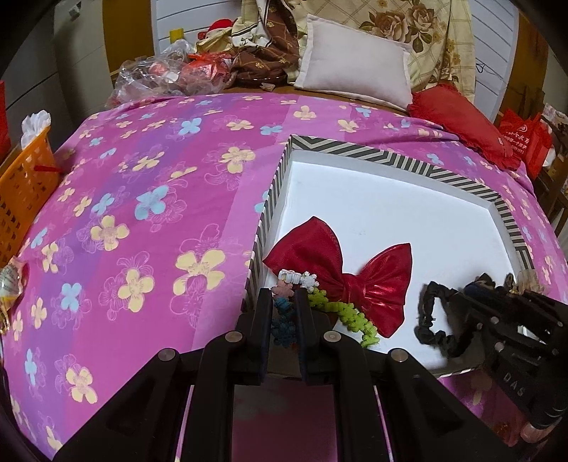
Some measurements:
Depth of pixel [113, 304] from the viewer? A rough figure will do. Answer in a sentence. Looking through the camera, pixel [113, 304] is about 137 millimeters away.
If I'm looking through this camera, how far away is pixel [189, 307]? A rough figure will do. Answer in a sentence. The distance from the camera to pixel [189, 307] comes out to 145 millimeters.
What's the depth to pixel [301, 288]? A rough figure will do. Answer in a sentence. The depth of pixel [301, 288] is 119 millimeters.
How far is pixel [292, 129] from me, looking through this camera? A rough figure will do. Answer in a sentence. The z-distance from the camera to pixel [292, 129] is 311 millimeters.
